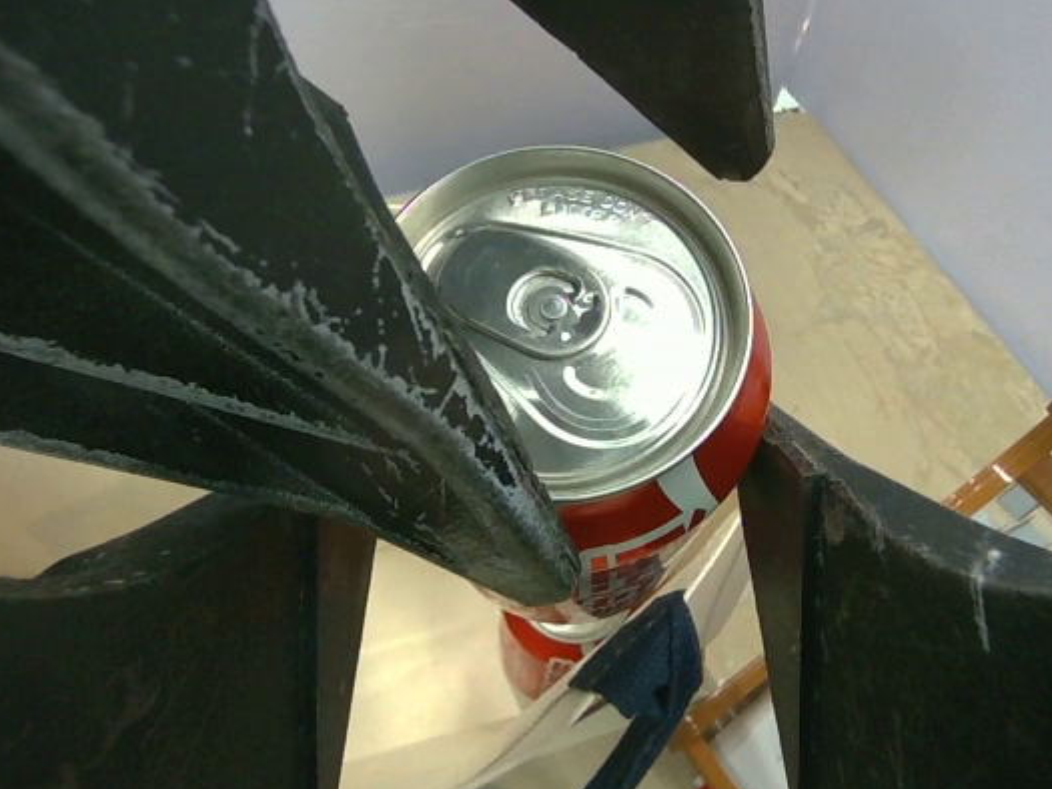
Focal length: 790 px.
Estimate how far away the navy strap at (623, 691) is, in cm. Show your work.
Actual size ≈ 3.0 cm
Endpoints: (584, 665), (676, 726)
Size in pixels = √((676 - 584)² + (726 - 665)²) = 110 px
Distance from the camera = focal length · actual size / size in pixels = 790 · 3.0 / 110 = 21.5 cm
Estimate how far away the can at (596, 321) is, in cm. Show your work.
Actual size ≈ 6.2 cm
Endpoints: (543, 146), (668, 554)
Size in pixels = √((668 - 543)² + (554 - 146)²) = 427 px
Distance from the camera = focal length · actual size / size in pixels = 790 · 6.2 / 427 = 11.5 cm
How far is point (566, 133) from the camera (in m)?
0.713
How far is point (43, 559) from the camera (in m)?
0.338
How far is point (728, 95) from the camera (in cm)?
14.4
